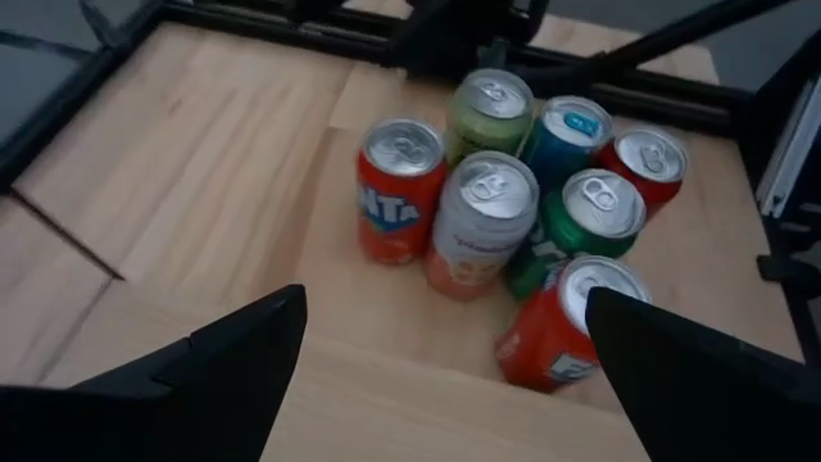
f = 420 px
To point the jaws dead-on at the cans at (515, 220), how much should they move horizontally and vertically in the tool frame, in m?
0.053 meters right, 0.026 meters down
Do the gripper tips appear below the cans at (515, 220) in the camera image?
yes
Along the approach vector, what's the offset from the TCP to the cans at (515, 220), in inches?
about 6.0 inches
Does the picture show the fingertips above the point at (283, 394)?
yes
